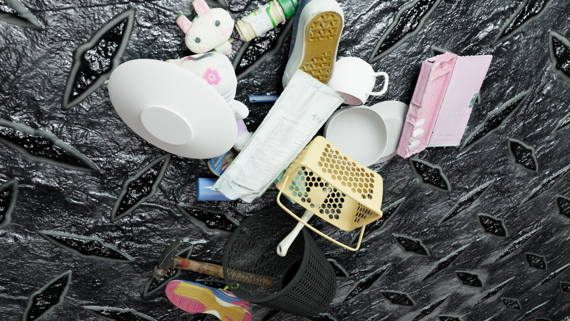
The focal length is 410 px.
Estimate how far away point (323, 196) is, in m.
0.723
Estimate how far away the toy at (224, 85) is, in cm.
72.0
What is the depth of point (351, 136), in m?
0.827
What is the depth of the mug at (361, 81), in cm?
75.9
